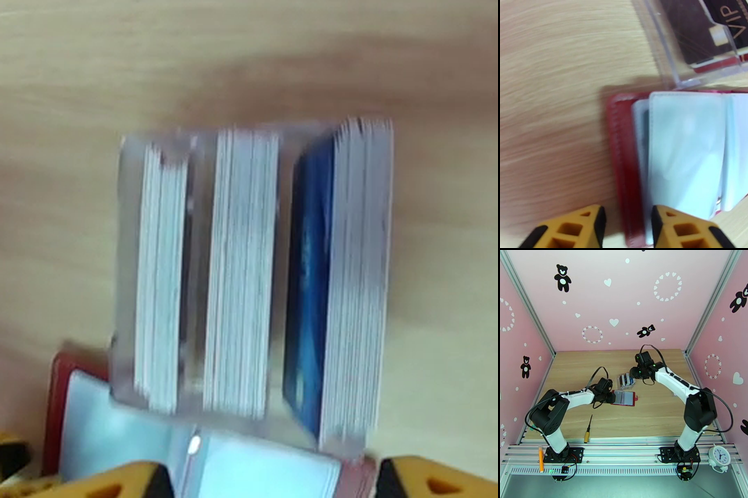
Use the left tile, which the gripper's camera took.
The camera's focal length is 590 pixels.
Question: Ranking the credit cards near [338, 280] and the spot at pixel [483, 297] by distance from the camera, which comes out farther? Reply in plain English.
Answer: It would be the spot at pixel [483, 297].

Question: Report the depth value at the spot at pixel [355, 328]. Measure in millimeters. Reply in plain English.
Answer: About 155 millimetres from the camera.

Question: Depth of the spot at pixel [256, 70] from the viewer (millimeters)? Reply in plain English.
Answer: Around 247 millimetres.

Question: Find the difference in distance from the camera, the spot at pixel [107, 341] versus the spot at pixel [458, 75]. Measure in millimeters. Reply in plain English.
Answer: Around 50 millimetres, I think.

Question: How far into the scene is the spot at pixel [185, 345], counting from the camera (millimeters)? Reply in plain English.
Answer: Its depth is about 198 millimetres.

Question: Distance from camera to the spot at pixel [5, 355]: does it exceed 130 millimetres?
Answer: Yes.

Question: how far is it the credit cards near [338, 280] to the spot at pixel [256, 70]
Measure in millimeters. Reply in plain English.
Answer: Just about 127 millimetres.

